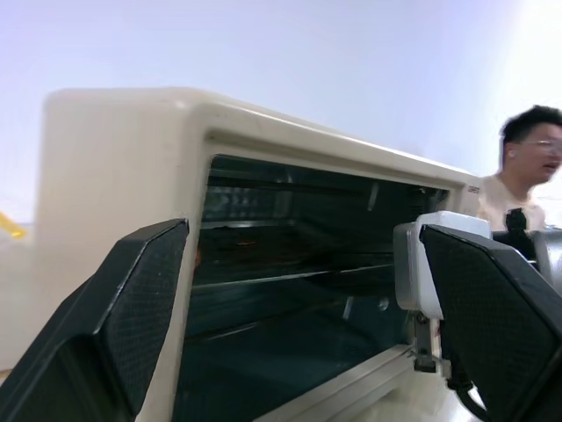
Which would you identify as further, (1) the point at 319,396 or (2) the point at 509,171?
(2) the point at 509,171

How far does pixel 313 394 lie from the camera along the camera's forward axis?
248 millimetres

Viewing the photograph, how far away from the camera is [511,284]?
0.067m

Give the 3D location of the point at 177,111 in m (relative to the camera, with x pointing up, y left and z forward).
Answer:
(0.037, 0.037, 0.125)

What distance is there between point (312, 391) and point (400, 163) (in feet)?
0.571

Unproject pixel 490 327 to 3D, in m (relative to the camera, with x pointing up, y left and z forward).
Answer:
(-0.024, -0.043, 0.070)

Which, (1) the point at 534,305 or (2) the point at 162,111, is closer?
(1) the point at 534,305

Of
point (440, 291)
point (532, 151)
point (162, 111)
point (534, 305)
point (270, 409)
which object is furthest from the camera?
point (532, 151)

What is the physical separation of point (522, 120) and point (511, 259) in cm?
111.5

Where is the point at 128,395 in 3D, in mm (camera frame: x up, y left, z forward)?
(-34, 29, 64)

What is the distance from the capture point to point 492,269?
7.2 centimetres

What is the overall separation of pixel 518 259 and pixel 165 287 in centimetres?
7.9

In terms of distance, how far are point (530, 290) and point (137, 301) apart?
7.6 centimetres

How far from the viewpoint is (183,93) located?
0.128 metres

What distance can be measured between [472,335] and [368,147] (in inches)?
5.48

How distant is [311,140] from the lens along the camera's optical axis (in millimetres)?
165

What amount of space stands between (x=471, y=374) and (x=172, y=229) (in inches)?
3.17

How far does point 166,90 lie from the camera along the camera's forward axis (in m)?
0.137

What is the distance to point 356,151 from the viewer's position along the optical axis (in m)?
0.191

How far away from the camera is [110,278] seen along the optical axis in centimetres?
6.7

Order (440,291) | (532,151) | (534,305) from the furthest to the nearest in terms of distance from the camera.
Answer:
(532,151), (440,291), (534,305)

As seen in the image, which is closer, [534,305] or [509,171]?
[534,305]

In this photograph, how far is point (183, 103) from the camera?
12.5cm
